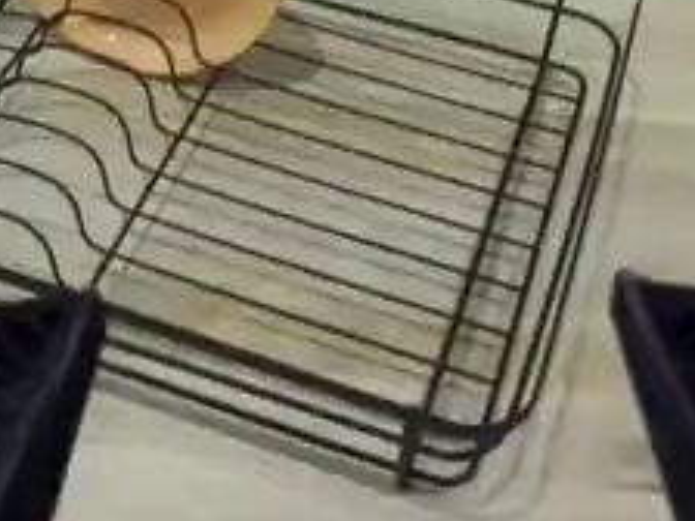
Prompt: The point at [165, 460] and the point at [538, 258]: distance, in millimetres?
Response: 211 mm

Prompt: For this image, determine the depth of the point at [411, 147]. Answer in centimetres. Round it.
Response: 62 cm

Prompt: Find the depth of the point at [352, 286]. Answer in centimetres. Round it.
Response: 56 cm

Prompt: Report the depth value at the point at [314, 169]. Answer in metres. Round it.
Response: 0.61 m

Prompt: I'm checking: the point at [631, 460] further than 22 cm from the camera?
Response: yes

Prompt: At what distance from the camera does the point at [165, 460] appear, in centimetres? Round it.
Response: 51 cm

